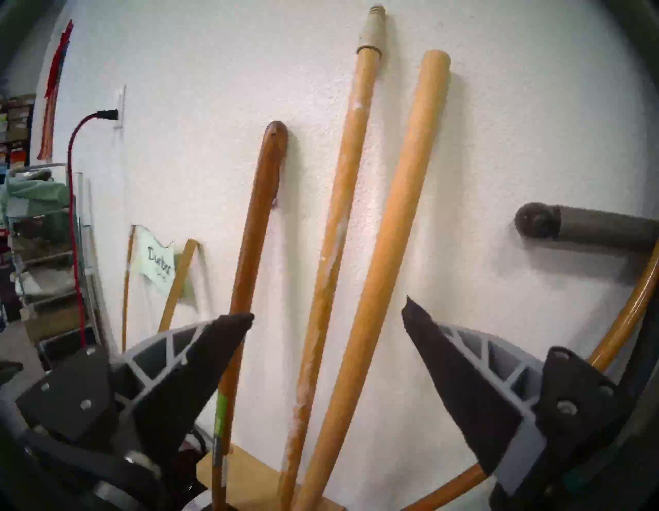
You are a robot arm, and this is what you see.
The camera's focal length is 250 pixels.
- Could you estimate how far the plain flat-ended stick at [396, 221] is from the camera? Use a full sentence.
- From the viewpoint of this photo, the plain flat-ended stick at [396, 221] is 232 mm away.
- Estimate depth: the point at [361, 491]. Use a full sentence.
- The depth of the point at [361, 491] is 456 mm.
- quick check: the point at [414, 273] or the point at [189, 180] closer to cam? Use a full sentence.
- Between the point at [414, 273] and the point at [189, 180], the one closer to the camera is the point at [414, 273].
- Please report the distance between the lens and the point at [289, 131]. Use a full sentence.
- From the lens, the point at [289, 131] is about 364 mm away.
